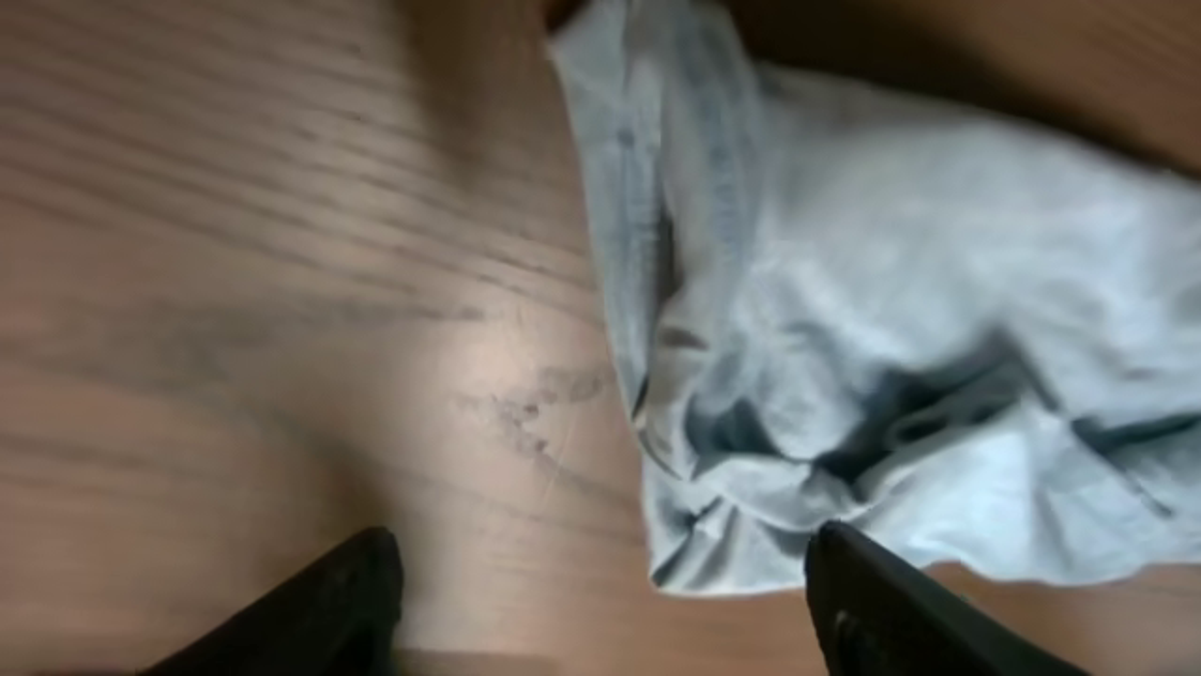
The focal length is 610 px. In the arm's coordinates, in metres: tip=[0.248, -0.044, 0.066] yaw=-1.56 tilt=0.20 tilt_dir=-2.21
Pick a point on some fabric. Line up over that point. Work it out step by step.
Fabric: at (903, 273)
Spot straight below the gripper: (553, 300)
Offset right in the picture ~ 0.093 m
Offset up in the picture ~ 0.006 m
Picture right, in the arm's axes = (cos(yaw), sin(yaw)) = (cos(-1.56), sin(-1.56)) = (0.011, -1.000)
Picture up, in the arm's axes = (-sin(yaw), cos(yaw)) = (1.000, 0.011)
Move = offset right * picture right + offset up * picture up = 0.093 * (0.011, -1.000) + 0.006 * (1.000, 0.011) = (0.007, -0.093) m
Goal = tip + move = (0.248, -0.044) + (0.007, -0.093) = (0.255, -0.137) m
Distance to move = sqrt(0.007**2 + (-0.093)**2) = 0.093 m
Lined up to begin with (within 0.02 m)? 0.093 >= 0.02, so no
